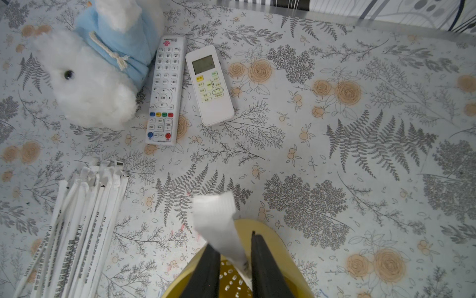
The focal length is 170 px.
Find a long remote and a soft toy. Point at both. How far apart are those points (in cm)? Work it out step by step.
Long remote: at (164, 108), depth ≈ 27.4 cm
Soft toy: at (95, 59), depth ≈ 21.6 cm
Difference across the image ≈ 8.0 cm
Depth difference = 27.4 - 21.6 = 5.8 cm
Straight-line distance = √(difference across the image² + depth difference²) = √(8.0² + 5.8²) = 9.9 cm
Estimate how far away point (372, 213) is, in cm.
23.7
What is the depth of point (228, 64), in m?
0.297
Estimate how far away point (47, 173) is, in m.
0.296
